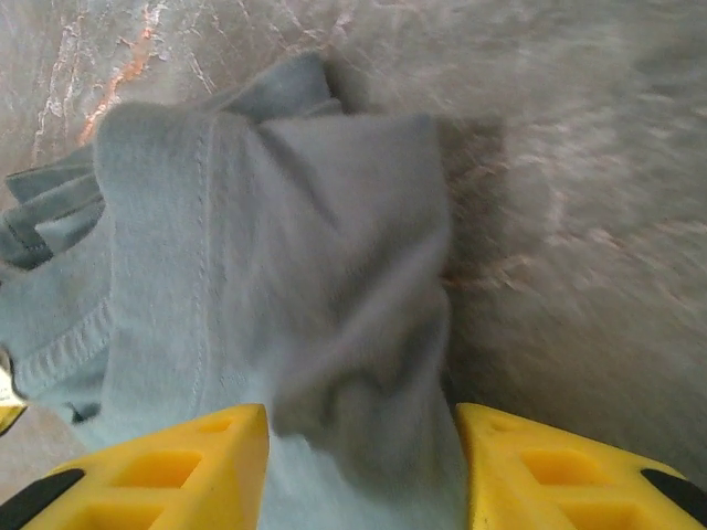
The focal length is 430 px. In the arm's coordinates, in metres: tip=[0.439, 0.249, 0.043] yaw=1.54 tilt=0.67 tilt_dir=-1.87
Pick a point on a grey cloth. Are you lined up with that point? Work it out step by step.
Grey cloth: at (259, 262)
Going straight down, the gripper lands at: (359, 423)
Error right in the picture ≈ -0.022 m
Error up in the picture ≈ 0.034 m
Picture right, in the arm's axes = (cos(yaw), sin(yaw)) = (cos(1.54), sin(1.54)) = (0.031, 1.000)
Picture up, in the arm's axes = (-sin(yaw), cos(yaw)) = (-1.000, 0.031)
Move = error right * picture right + error up * picture up = -0.022 * (0.031, 1.000) + 0.034 * (-1.000, 0.031) = (-0.035, -0.021) m
Goal = tip + move = (0.439, 0.249) + (-0.035, -0.021) = (0.404, 0.228) m
Distance to move = sqrt((-0.035)^2 + (-0.021)^2) = 0.041 m
Lined up (within 0.02 m)? 0.041 >= 0.02, so no
